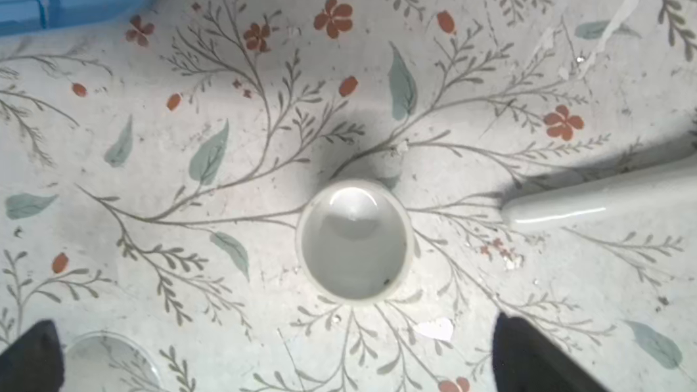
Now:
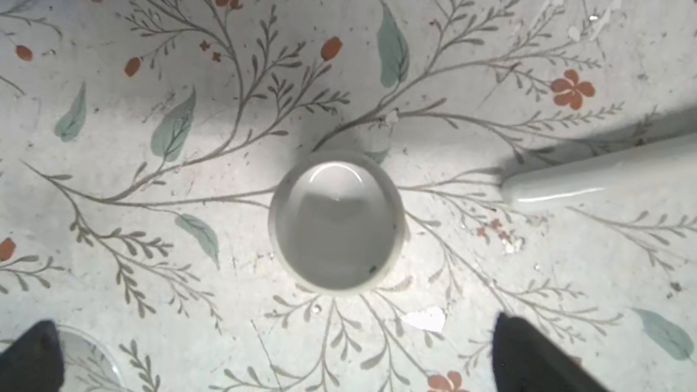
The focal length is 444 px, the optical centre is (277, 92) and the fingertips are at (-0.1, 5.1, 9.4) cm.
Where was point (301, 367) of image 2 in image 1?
[323, 372]
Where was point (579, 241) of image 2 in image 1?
[573, 258]
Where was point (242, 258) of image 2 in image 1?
[269, 272]
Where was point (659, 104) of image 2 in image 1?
[642, 136]
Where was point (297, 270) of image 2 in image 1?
[320, 283]
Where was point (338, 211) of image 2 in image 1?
[355, 230]
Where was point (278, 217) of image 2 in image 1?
[302, 235]
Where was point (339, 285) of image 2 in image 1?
[357, 297]
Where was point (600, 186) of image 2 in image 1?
[591, 209]
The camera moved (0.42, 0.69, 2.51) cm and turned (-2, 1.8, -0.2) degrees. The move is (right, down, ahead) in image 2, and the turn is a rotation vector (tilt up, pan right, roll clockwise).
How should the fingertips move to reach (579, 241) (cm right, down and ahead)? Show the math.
In image 1: (573, 258)
Lens distortion: small
With the camera's turn undone = (573, 258) rotated by (2, -1.8, 0.2) degrees = (549, 238)
Parallax in x = 549 - 579 = -30 px
Pixels from centre = 549 - 277 = 272 px
Depth = (focal length × move right - pixels from centre × move ahead) / parallax = (444 × 0.42 - 272 × 2.51) / (-30) = (186.48 - 682.72) / (-30) = -496.24 / (-30) = 16.5 cm
Right of the camera ≈ 11.2 cm
Down from the camera ≈ 5.2 cm
From the fingertips = (right, down, depth) - fingertips = (11.2, 5.2, 16.5) - (-0.1, 5.1, 9.4) = (11.3, 0.1, 7.1) cm
If I closed now, would that point be between the fingertips? no
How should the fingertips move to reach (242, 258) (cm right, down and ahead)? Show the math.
In image 1: (269, 272)
Lens distortion: small
With the camera's turn undone = (269, 272) rotated by (2, -1.8, 0.2) degrees = (255, 254)
Parallax in x = 255 - 242 = 13 px
Pixels from centre = 255 - 277 = -22 px
Depth = (focal length × move right - pixels from centre × move ahead) / parallax = (444 × 0.42 - (-22) × 2.51) / 13 = (186.48 - (-55.22)) / 13 = 241.7 / 13 = 18.6 cm
Right of the camera ≈ -1.5 cm
Down from the camera ≈ 6.5 cm
From the fingertips = (right, down, depth) - fingertips = (-1.5, 6.5, 18.6) - (-0.1, 5.1, 9.4) = (-1.4, 1.4, 9.2) cm
If I closed now, would that point be between the fingertips? no
